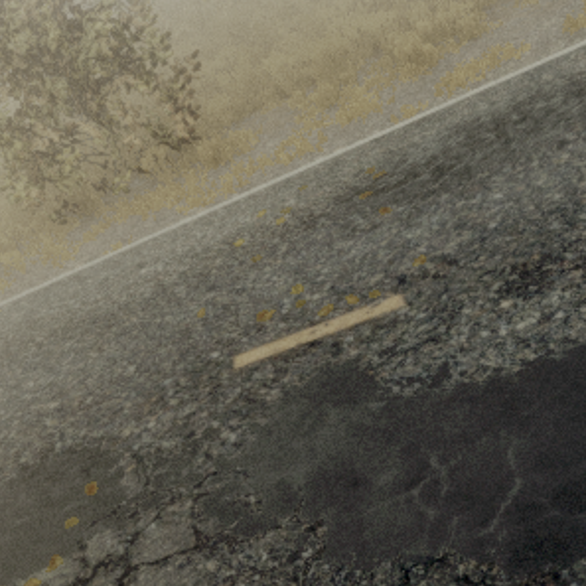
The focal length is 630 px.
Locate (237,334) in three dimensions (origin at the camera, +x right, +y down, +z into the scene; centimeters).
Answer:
(-52, 41, 588)

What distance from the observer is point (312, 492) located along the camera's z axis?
4064mm

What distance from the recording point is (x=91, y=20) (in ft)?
31.3

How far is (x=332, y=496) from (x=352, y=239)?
304 centimetres

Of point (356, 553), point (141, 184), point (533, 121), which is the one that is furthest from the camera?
point (141, 184)

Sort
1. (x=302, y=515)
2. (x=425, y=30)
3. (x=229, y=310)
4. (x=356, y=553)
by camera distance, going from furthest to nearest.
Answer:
(x=425, y=30), (x=229, y=310), (x=302, y=515), (x=356, y=553)

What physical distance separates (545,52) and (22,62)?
7.07 m

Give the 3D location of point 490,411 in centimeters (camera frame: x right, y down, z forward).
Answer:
(127, 78, 403)

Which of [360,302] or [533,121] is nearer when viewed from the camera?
[360,302]

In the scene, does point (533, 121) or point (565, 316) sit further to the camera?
point (533, 121)

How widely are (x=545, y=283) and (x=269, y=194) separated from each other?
425 centimetres

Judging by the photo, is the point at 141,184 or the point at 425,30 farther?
the point at 141,184

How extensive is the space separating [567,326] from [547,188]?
1.79 metres

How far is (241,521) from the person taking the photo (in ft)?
13.4

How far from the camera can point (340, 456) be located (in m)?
4.21

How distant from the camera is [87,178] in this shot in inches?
446

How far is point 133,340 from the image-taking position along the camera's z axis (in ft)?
21.7

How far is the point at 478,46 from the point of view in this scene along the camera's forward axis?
31.7ft

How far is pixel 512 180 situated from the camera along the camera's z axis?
6072mm

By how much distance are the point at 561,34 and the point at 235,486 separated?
24.3 ft

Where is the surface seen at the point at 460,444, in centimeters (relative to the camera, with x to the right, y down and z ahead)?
(106, 97, 391)

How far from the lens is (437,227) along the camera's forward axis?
595cm

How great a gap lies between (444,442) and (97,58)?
7.89 metres
